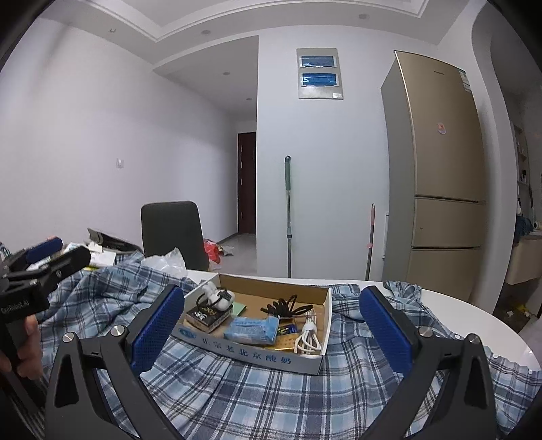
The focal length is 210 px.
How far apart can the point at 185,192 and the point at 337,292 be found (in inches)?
101.64

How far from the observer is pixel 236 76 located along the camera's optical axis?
2147 mm

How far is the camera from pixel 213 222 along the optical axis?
3.39m

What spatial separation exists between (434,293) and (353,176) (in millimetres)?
1076

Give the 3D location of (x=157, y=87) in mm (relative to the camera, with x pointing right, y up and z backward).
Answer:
(-1287, 1591, -1735)

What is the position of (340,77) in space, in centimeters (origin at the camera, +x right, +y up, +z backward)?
(52.5, 111.1, -119.2)

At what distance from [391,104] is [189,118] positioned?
8.222ft

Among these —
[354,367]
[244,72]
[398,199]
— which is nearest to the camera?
[354,367]

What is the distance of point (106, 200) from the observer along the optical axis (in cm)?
139.0

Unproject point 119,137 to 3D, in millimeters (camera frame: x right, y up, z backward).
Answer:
(-1390, 820, -1427)

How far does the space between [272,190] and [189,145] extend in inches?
70.76

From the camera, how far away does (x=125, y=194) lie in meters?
1.61

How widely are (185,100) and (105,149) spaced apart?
1.47 meters

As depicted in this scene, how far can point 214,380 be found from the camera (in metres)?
0.20

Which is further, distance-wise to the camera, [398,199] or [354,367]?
[398,199]

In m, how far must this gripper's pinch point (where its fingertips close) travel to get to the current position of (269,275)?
1.46

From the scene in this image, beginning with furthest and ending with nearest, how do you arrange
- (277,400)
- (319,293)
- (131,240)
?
(131,240)
(319,293)
(277,400)

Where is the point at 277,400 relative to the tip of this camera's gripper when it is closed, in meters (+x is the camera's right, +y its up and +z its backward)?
(0.007, -0.159, -0.043)

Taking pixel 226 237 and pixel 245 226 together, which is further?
pixel 245 226

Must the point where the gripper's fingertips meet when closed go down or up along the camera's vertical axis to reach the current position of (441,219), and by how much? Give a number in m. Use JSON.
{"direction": "up", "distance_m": 0.068}

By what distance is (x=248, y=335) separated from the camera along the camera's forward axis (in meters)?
0.25

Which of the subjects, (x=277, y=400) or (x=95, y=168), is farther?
(x=95, y=168)

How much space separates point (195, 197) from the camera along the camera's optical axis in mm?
2855

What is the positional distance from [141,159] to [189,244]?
1.31 metres

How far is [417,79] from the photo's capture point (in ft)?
2.18

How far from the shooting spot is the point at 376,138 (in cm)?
121.9

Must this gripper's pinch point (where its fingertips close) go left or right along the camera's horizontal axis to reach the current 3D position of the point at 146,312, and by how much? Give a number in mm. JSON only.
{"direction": "left", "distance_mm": 57}
